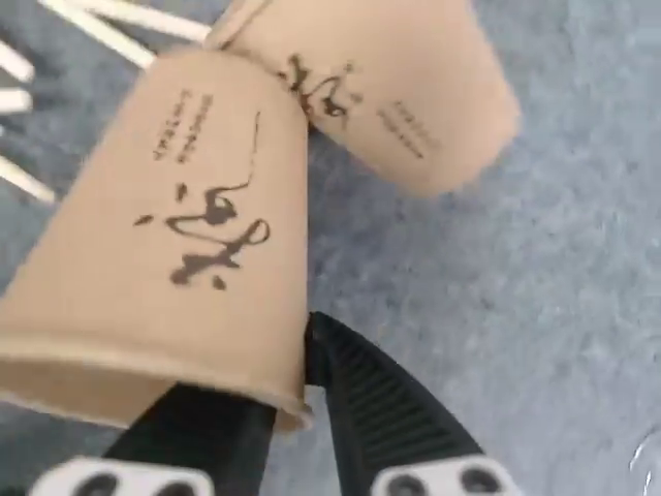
1. Which one is more distant from the lens: point <597, 17> or point <644, 360>?
point <644, 360>
2. Looking at this photo, is point <383, 405> farther from the camera than point <315, 193>?
no
3. Compute the norm of the vector from point <644, 360> to point <315, 193>.
241 millimeters
4. depth from camera for point <629, 109>
249 millimeters
5. Depth of point <103, 129> from the viewer?
156 millimeters
